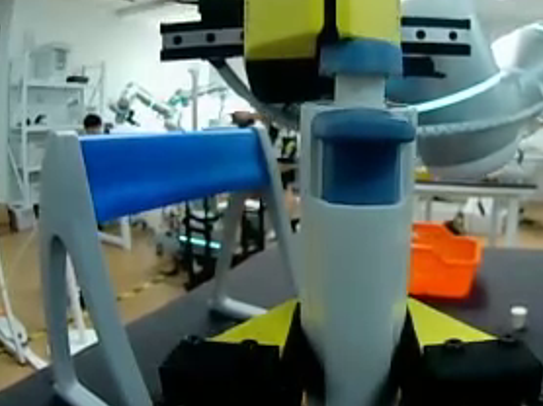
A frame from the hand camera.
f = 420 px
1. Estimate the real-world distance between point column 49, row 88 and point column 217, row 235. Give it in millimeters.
Straight line: 3052 millimeters.
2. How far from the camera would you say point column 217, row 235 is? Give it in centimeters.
291.5 centimeters or so.
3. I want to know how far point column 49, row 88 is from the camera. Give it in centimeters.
Looks like 429.1 centimeters.
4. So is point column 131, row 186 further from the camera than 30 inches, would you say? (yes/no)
no
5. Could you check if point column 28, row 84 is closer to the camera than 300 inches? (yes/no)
yes
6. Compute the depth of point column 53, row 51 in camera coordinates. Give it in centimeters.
It's 403.6 centimeters away.
